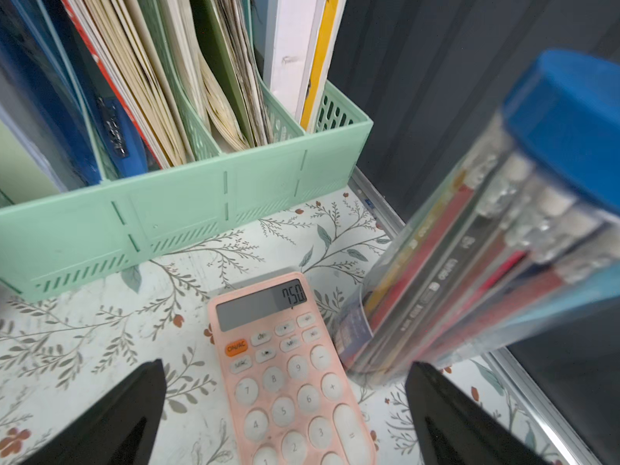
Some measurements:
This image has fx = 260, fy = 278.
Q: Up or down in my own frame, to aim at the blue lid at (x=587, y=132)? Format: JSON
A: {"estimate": "up"}
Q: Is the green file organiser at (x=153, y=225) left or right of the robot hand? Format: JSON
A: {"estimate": "left"}
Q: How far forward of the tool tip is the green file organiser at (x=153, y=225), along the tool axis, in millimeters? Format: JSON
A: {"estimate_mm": 131}
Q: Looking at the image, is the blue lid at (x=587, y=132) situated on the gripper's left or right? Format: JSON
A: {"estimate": "right"}
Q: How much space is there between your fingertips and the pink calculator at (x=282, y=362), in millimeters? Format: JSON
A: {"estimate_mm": 118}
